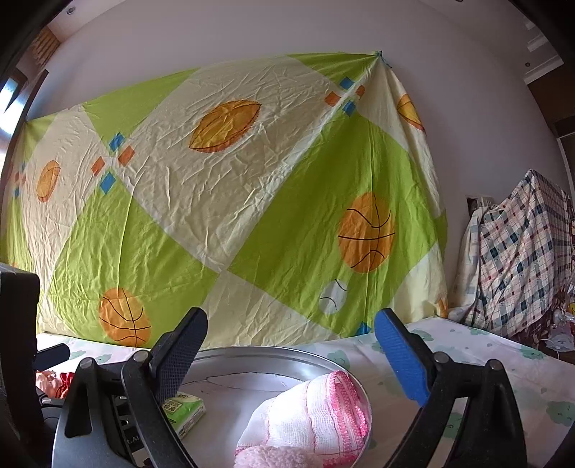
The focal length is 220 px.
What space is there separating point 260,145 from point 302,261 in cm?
23.9

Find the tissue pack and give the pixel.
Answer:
[185,410]

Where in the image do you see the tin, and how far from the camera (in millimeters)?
(273,355), 289 millimeters

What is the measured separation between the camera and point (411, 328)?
0.412 m

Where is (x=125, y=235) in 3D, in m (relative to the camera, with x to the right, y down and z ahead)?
(-0.328, -0.024, 0.350)

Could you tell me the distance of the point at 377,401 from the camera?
0.709 feet

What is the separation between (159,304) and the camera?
0.371 metres

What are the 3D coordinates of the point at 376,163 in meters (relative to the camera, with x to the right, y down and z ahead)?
(0.188, -0.183, 0.432)

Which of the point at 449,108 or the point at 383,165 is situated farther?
the point at 449,108

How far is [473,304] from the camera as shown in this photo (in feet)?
1.339

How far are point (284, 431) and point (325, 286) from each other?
303mm

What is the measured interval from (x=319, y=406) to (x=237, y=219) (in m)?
0.321

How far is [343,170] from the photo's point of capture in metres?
0.432

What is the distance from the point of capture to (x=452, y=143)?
48.4 cm

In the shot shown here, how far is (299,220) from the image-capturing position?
42.1cm

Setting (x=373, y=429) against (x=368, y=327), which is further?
(x=368, y=327)

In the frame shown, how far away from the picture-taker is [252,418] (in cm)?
18.5

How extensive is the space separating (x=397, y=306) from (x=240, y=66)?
0.669 m

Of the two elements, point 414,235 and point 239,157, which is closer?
point 239,157
